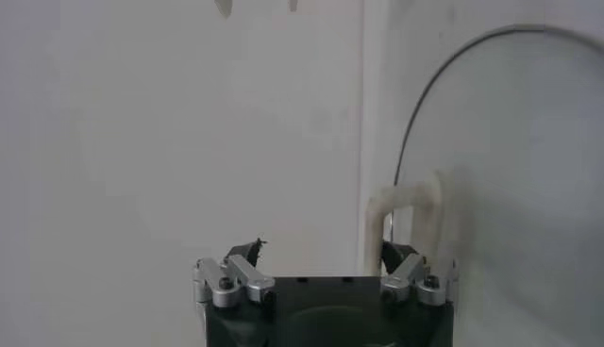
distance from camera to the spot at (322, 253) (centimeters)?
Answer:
Depth: 57.0 cm.
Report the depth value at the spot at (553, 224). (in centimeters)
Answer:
15.2 cm.
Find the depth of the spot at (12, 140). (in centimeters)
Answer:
51.6 cm or so.
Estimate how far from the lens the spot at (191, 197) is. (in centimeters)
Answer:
It's about 54.5 cm away.
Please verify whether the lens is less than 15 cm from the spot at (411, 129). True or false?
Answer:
false
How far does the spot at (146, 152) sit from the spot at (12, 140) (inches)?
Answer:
Roughly 8.6 in in a straight line.
